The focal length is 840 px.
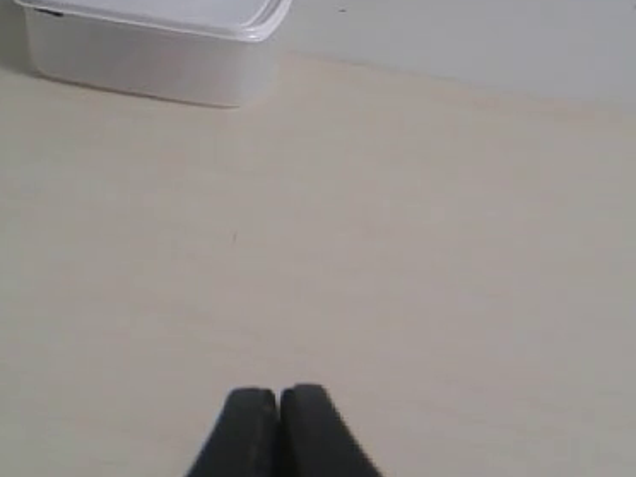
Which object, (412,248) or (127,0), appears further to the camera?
(127,0)

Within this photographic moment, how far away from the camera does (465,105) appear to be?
2.178ft

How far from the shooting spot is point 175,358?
1.294 feet

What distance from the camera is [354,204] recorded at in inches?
20.65

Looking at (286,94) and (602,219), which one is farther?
(286,94)

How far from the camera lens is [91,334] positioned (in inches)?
15.77

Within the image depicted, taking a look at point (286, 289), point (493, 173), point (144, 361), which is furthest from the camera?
point (493, 173)

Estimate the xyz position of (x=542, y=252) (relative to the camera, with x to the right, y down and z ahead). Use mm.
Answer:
(131, 8, 506)

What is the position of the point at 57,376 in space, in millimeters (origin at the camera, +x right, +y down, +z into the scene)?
(-117, 62, 375)

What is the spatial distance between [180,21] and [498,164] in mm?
242

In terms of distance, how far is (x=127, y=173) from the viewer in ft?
1.719

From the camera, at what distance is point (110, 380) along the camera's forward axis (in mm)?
378

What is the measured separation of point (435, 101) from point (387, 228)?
7.59 inches

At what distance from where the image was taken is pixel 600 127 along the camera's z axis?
659 millimetres

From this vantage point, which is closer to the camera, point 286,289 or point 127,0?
point 286,289

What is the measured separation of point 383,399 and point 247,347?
0.069 m

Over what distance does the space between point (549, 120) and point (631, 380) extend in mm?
286

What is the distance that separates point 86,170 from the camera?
522mm

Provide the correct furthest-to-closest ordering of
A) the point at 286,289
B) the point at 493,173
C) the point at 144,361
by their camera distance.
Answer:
the point at 493,173, the point at 286,289, the point at 144,361

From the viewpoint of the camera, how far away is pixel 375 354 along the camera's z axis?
414 millimetres

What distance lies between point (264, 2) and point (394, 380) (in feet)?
1.128

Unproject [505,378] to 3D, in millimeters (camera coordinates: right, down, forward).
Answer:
(89, 67, 411)

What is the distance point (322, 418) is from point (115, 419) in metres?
0.274
